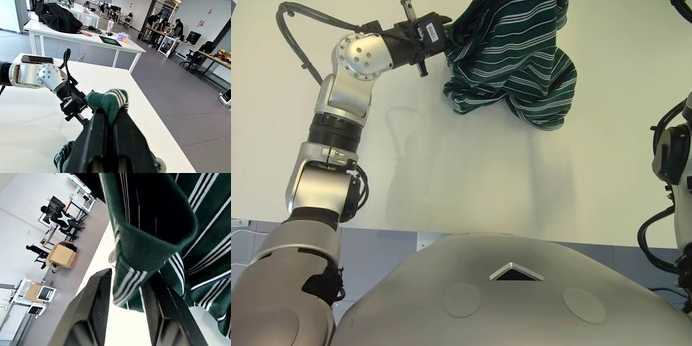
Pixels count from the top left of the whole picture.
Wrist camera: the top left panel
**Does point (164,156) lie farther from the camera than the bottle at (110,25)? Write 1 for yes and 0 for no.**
0

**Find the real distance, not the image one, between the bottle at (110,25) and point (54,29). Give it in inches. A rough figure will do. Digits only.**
27

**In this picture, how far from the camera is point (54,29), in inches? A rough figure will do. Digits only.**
40

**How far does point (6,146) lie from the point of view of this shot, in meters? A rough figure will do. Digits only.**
0.29

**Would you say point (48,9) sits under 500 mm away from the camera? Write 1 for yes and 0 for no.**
0

